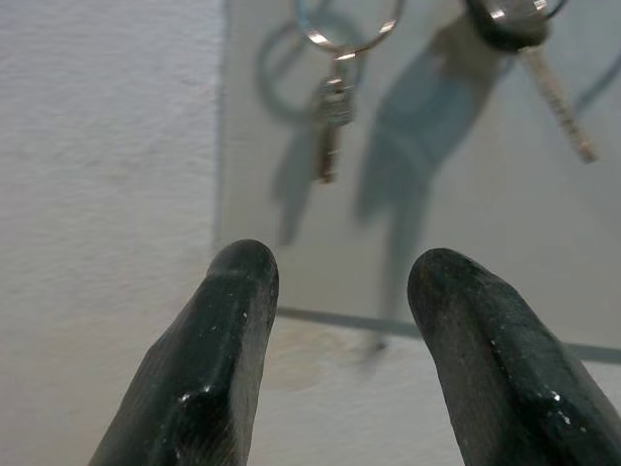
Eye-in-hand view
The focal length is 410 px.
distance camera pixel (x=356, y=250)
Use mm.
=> About 200 millimeters.
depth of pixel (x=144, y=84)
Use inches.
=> About 7.2 inches.
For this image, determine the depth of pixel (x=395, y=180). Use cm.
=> About 18.5 centimeters.
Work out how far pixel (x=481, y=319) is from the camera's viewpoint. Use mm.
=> About 69 millimeters.
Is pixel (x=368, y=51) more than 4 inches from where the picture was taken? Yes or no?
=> Yes.
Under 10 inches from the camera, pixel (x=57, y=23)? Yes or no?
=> Yes.
